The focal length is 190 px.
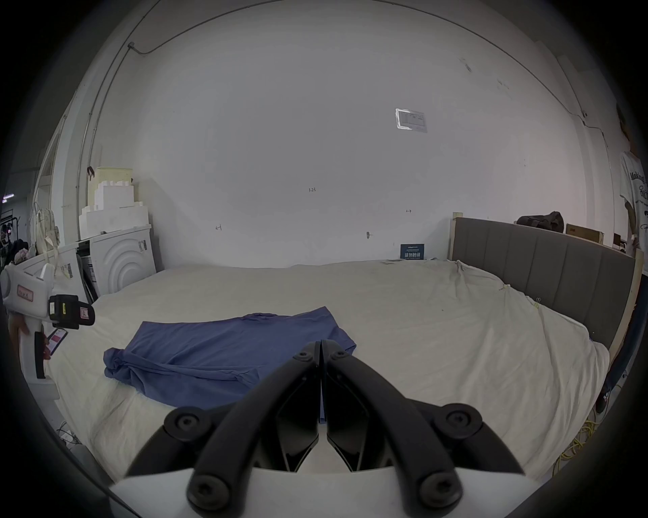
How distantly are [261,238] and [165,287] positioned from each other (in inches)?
25.36

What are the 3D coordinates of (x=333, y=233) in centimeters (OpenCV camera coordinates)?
(5.9, -15.7, 115.6)

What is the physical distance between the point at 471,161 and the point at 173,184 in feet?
7.246

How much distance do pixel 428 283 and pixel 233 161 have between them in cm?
130.2

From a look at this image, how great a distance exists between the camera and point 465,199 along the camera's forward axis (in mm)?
1084

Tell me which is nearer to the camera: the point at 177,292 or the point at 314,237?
the point at 177,292

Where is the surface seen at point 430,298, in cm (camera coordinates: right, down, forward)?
(38.8, 14.5, 62.4)

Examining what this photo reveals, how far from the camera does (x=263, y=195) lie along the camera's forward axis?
1.101m

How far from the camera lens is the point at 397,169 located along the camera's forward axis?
3.463 ft

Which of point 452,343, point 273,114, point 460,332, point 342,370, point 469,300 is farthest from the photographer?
point 273,114

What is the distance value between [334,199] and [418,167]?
0.591m

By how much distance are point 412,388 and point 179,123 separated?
6.334ft

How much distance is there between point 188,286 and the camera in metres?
0.788

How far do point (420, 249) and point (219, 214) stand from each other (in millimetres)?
1357

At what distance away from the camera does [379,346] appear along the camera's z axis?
1.407 feet

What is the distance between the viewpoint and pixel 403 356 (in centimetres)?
38.2

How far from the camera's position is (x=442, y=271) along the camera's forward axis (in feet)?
2.844

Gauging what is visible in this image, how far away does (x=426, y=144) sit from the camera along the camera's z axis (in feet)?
3.300

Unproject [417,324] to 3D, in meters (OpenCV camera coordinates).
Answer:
(0.269, 0.189, 0.494)

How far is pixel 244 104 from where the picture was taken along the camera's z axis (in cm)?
93.8

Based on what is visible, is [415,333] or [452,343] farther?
[415,333]

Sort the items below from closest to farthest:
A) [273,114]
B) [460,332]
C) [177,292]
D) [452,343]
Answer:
[452,343]
[460,332]
[177,292]
[273,114]
